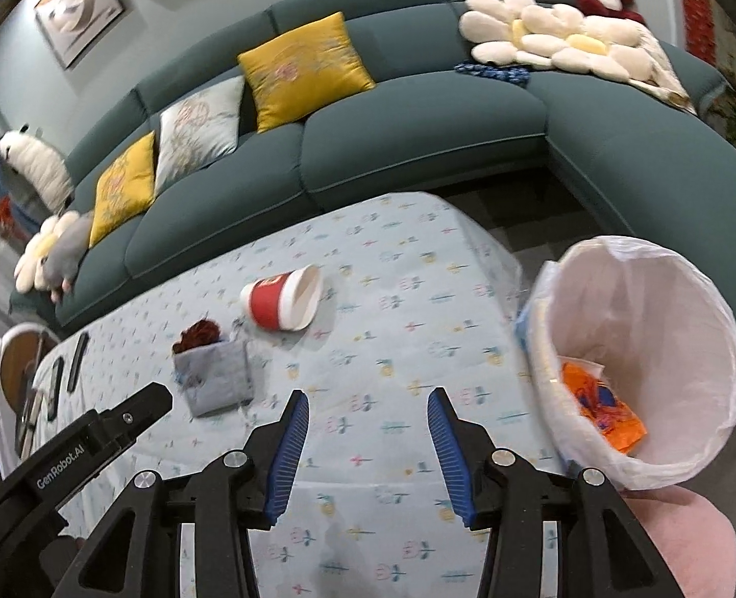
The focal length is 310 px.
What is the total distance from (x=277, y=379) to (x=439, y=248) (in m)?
0.230

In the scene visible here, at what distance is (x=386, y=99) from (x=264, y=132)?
1.477ft

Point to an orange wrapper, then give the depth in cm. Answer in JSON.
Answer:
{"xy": [602, 406], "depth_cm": 30.0}

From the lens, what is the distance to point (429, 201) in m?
0.413

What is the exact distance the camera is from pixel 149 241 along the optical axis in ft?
2.802

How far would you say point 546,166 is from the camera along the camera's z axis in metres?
0.807

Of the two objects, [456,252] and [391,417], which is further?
[456,252]

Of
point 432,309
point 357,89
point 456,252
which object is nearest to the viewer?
point 432,309

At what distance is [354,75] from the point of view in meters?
0.878

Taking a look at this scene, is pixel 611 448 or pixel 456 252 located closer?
pixel 611 448

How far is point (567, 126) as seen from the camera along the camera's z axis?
1.935 feet

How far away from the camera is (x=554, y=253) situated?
2.719 feet

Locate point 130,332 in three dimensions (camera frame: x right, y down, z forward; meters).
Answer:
(-0.436, 0.054, 0.460)

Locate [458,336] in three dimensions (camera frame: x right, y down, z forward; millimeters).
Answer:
(84, 34, 283)

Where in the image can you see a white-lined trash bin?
[641, 355]

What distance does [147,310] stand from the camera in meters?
0.479

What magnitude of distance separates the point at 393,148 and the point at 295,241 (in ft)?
1.445

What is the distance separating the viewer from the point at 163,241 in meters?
0.840

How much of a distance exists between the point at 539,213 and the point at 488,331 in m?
0.868
